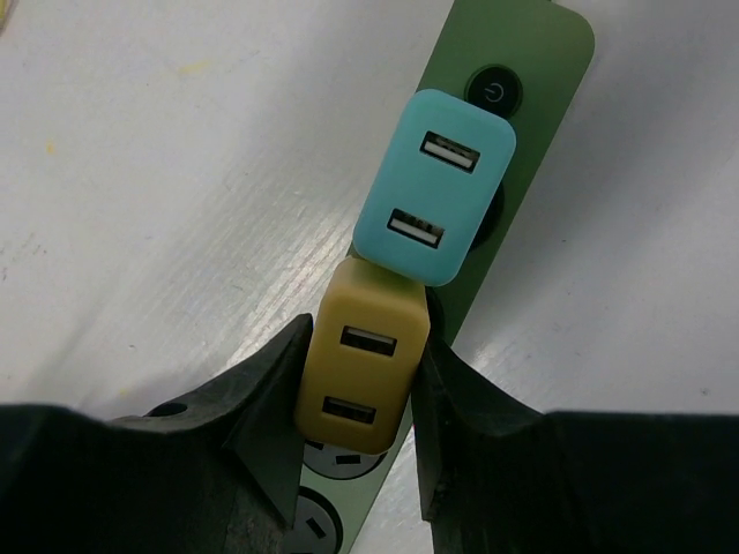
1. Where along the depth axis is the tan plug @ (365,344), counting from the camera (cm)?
Approximately 10.6 centimeters.
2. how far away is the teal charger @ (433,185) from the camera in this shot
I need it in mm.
Approximately 92 millimeters.
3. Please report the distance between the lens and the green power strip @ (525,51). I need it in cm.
Approximately 12.5 centimeters.
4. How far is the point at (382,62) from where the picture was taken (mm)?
Approximately 156 millimeters.
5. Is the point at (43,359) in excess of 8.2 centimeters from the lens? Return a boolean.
True
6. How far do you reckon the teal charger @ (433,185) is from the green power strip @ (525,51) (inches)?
Approximately 2.5 inches.
